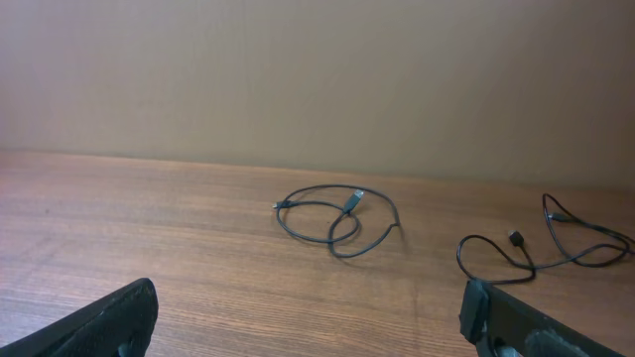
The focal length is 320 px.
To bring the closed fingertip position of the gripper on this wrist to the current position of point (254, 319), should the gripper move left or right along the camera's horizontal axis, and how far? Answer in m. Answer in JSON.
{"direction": "left", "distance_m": 0.058}

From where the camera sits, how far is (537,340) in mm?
66

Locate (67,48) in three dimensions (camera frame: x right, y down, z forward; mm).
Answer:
(-480, -253, 621)

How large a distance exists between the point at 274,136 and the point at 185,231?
10.44 inches

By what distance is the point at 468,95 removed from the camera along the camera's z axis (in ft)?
1.798

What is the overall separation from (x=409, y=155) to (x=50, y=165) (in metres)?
0.725

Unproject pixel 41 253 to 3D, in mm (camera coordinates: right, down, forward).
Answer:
(-343, 95, 400)

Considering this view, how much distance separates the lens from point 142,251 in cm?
40.5

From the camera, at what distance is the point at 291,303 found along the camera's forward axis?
0.331 metres

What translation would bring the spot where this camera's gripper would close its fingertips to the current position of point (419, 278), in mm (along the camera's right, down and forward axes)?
(119, 80, 270)

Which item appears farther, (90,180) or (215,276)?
(90,180)

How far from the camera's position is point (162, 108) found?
646mm

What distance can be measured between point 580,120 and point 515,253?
30.2cm

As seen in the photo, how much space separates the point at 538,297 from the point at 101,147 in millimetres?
824

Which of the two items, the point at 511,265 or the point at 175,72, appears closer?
the point at 511,265

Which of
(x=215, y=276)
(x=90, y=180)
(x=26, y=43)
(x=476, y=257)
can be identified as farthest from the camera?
(x=26, y=43)

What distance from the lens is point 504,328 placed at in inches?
3.01

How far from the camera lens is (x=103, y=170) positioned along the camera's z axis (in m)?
0.631

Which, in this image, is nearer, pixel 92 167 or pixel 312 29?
pixel 312 29

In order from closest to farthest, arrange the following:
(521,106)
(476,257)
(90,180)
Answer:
(476,257) < (521,106) < (90,180)

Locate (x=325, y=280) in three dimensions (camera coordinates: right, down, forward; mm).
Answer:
(13, 115, 361)

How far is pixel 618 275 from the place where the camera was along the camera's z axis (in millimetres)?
369

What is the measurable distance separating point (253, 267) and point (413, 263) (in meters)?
0.192

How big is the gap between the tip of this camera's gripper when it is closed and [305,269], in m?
0.292

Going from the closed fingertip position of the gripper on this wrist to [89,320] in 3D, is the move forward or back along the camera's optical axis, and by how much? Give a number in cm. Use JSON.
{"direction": "back", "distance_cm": 2.9}

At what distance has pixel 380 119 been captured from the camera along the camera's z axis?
0.589m

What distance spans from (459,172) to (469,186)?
0.150 ft
